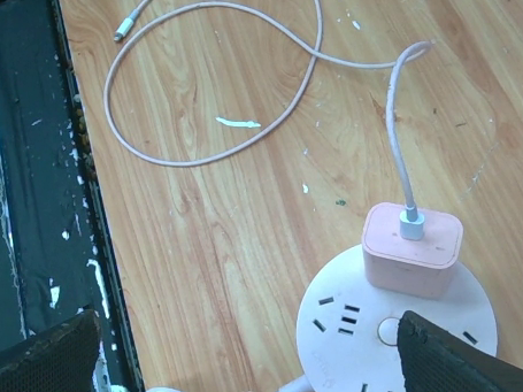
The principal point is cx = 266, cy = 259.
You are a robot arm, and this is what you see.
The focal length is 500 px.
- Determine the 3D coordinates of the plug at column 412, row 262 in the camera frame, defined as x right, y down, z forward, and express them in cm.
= (6.3, 0.1, 21.6)
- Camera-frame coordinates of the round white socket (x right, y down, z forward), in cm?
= (4.4, 2.8, 26.0)
